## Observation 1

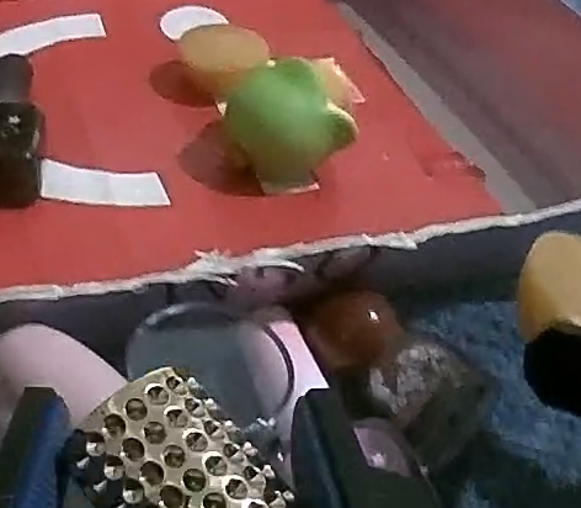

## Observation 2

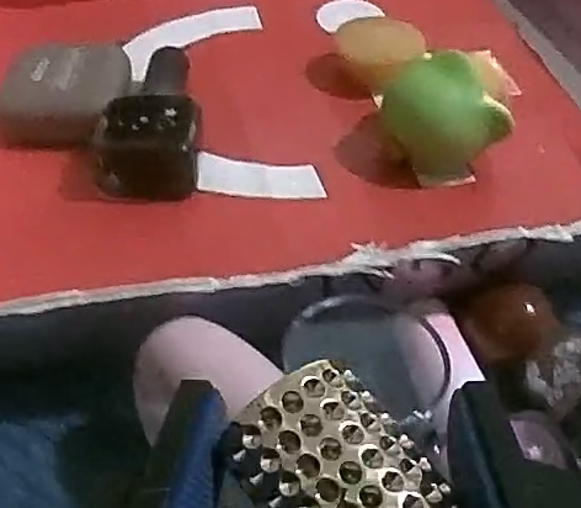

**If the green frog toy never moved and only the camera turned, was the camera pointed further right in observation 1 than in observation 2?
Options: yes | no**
yes

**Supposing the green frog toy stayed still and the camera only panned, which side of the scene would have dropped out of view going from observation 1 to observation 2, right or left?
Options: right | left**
right

